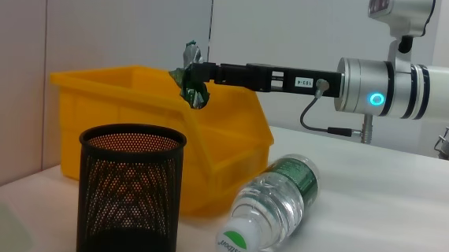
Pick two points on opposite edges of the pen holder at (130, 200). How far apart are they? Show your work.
True size ≈ 7.6 cm
Opposite edges: (78, 195), (180, 199)
Size in pixels = sqrt((180 - 78)^2 + (199 - 195)^2) = 102 px
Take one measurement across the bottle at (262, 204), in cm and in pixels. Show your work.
True size ≈ 6.0 cm
Opposite edges: (244, 186), (292, 234)
Size in pixels = sqrt((292 - 244)^2 + (234 - 186)^2) = 68 px
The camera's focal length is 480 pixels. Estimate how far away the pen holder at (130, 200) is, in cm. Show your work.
Distance from the camera = focal length * true size / size in pixels = 480 * 7.6 / 102 = 35.8 cm
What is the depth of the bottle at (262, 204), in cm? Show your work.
Distance from the camera = focal length * true size / size in pixels = 480 * 6.0 / 68 = 42.4 cm
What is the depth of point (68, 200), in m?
0.499
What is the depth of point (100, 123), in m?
0.512
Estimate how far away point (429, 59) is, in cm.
79.7
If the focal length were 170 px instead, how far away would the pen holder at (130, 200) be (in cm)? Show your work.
Distance from the camera = focal length * true size / size in pixels = 170 * 7.6 / 102 = 12.7 cm
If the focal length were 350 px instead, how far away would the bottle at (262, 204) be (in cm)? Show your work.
Distance from the camera = focal length * true size / size in pixels = 350 * 6.0 / 68 = 30.9 cm
